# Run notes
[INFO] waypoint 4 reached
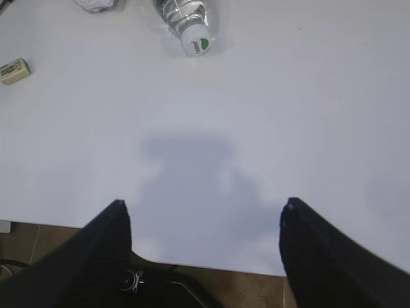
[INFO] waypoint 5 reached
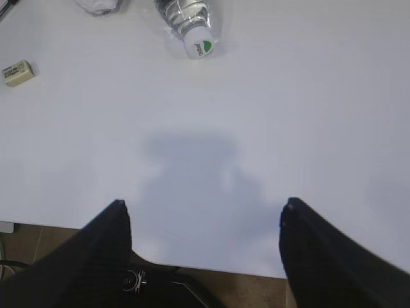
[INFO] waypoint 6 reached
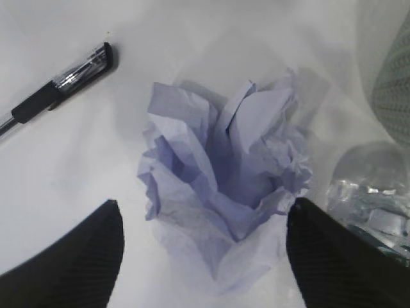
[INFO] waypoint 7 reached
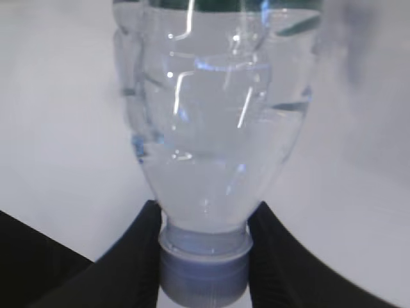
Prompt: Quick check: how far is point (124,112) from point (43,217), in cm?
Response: About 12.6 centimetres, straight-line.

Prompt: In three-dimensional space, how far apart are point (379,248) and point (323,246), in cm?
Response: That's roughly 4.2 centimetres.

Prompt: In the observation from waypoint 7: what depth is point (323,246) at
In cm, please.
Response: Approximately 25.3 centimetres.

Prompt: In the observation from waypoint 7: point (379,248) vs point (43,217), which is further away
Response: Point (43,217) sits farther back.

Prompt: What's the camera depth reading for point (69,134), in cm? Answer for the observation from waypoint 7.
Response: 26.4 centimetres, roughly.

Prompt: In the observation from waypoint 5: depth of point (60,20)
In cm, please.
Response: Estimated at 42.7 centimetres.

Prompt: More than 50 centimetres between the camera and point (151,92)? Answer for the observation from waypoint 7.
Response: no

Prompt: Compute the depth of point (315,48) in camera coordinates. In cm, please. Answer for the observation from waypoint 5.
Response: Roughly 36.9 centimetres.

